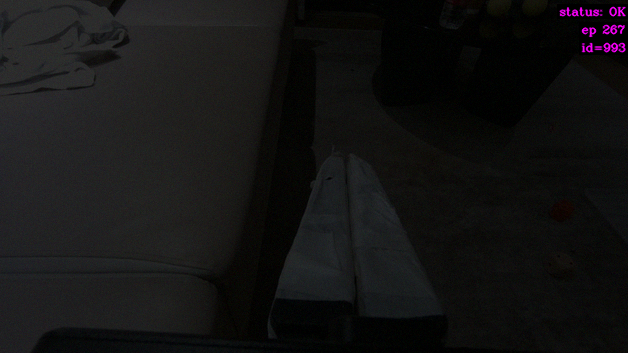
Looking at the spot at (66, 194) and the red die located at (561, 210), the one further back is the red die located at (561, 210).
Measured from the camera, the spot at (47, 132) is 50.7 cm away.
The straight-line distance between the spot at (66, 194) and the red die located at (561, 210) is 120.0 cm.
